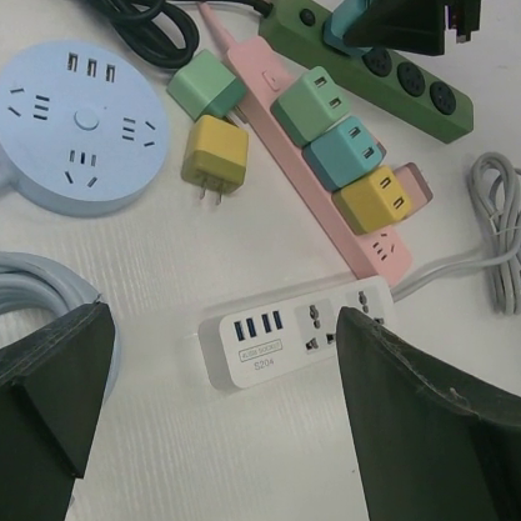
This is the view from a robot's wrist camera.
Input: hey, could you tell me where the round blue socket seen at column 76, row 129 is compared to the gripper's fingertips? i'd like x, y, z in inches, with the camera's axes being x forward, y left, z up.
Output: (5.7, 3.7, 3.7)
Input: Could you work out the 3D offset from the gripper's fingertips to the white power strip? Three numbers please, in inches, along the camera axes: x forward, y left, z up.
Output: (6.9, -0.9, -1.5)
